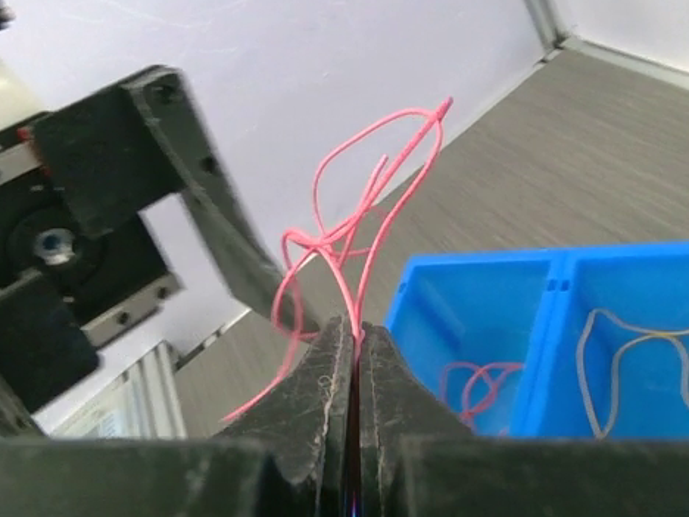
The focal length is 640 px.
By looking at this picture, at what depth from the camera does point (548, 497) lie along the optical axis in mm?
32

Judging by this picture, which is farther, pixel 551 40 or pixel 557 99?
pixel 551 40

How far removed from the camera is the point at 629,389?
515 mm

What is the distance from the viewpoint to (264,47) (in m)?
0.79

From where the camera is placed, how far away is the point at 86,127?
0.24m

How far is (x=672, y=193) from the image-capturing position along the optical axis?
2.026ft

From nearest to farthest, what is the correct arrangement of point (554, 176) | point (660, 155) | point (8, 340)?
point (8, 340), point (660, 155), point (554, 176)

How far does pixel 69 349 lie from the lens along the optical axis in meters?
0.26

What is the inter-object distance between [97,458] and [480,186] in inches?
30.53

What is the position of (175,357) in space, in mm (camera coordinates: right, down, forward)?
(-246, 145, 943)

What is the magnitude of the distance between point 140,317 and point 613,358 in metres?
0.41

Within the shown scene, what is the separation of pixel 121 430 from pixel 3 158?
70.6cm

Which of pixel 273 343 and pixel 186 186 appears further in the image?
pixel 273 343

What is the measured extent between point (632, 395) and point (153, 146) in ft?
1.41

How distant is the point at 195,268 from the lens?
0.91 metres

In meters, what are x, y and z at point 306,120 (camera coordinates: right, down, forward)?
(-0.049, -0.185, 0.857)

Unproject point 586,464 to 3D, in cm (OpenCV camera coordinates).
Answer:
(1.3, 1.1, 3.3)

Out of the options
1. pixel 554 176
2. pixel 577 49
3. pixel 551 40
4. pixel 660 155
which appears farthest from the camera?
pixel 551 40

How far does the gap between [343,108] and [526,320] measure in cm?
42.0

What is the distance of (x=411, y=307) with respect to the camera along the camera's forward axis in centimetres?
57.9

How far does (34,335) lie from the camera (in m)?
0.25

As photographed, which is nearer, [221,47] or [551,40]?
[221,47]

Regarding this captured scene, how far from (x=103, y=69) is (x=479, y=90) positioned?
512 mm
